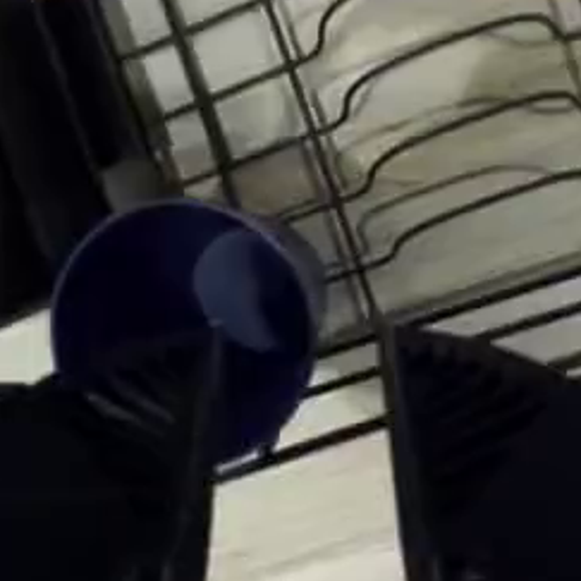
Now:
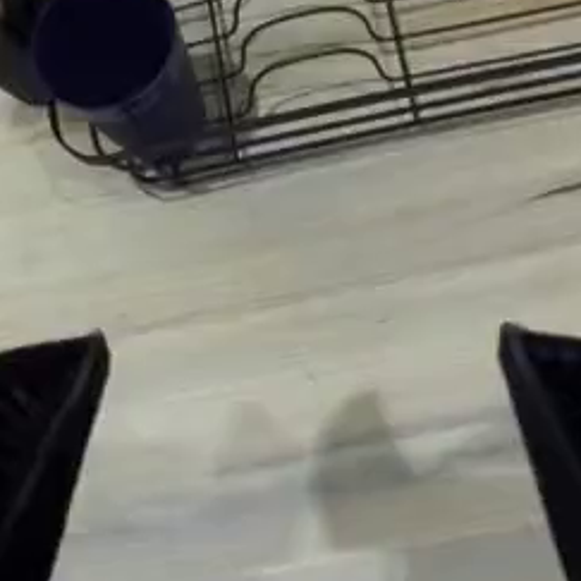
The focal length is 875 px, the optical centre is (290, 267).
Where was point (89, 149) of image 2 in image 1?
hidden
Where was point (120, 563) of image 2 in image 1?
out of view
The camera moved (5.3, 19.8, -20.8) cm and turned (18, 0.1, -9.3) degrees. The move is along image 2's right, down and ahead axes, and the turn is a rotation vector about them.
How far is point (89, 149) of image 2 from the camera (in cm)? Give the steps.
In image 1: hidden, so can't triangulate
Estimated depth ≈ 55.4 cm
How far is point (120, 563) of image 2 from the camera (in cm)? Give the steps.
In image 1: out of view, so can't triangulate
Estimated depth ≈ 49.2 cm
